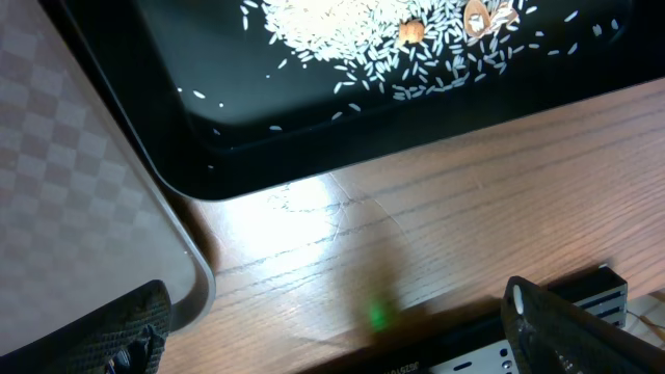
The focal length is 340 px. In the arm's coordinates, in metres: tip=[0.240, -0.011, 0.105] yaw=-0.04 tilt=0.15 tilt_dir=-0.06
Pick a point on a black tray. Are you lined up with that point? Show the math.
Black tray: pixel (156, 47)
Where the gripper would land: (300, 160)
Gap right in the image ~ -0.069 m
Gap up in the image ~ 0.063 m
Image right, in the arm's axes = (cos(yaw), sin(yaw)) = (cos(-0.04), sin(-0.04)) = (0.999, -0.040)
Image up, in the arm's axes = (-sin(yaw), cos(yaw)) = (0.040, 0.999)
Move = gap right * image right + gap up * image up = -0.069 * (0.999, -0.040) + 0.063 * (0.040, 0.999) = (-0.066, 0.066) m
New position = tip + move = (0.240, -0.011) + (-0.066, 0.066) = (0.174, 0.055) m
Length of the move = sqrt((-0.066)**2 + 0.066**2) = 0.093 m
Lined up (within 0.02 m)? 0.093 >= 0.02, so no
